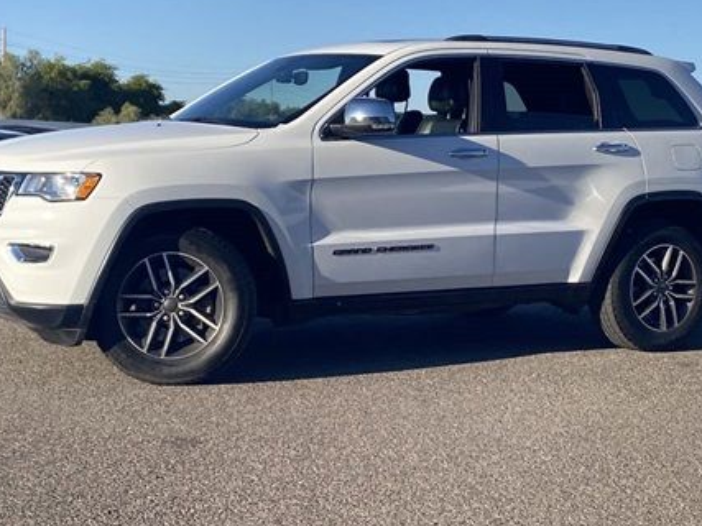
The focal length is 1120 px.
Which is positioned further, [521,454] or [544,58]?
[544,58]

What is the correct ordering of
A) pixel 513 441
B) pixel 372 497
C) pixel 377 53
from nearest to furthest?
pixel 372 497 < pixel 513 441 < pixel 377 53

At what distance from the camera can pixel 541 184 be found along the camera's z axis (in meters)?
6.65

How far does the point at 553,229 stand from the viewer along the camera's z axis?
263 inches

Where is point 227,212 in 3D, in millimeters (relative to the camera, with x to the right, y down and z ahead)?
(-652, -266, 5931)

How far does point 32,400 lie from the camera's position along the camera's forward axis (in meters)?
5.54

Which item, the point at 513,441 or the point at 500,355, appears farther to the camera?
the point at 500,355

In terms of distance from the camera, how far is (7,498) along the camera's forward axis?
4.21m

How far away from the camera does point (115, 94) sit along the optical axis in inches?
2926

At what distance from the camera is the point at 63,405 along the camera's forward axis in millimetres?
5467

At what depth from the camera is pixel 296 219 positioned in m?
5.99

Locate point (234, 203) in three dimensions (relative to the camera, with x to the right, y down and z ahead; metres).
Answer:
(-0.60, -0.31, 5.80)

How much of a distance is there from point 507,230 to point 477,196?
28 centimetres

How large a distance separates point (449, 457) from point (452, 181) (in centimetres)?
203

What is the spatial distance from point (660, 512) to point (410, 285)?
2.39 meters

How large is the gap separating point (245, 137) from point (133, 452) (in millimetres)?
1897

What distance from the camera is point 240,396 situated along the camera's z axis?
5.73 m

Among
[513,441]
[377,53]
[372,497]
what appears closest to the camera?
[372,497]

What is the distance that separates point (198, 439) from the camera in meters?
5.00

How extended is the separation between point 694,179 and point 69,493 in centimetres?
451

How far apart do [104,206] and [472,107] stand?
2.31 m

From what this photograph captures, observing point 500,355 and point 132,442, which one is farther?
point 500,355

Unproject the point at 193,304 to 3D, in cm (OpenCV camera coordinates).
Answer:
(-83, 22, 589)
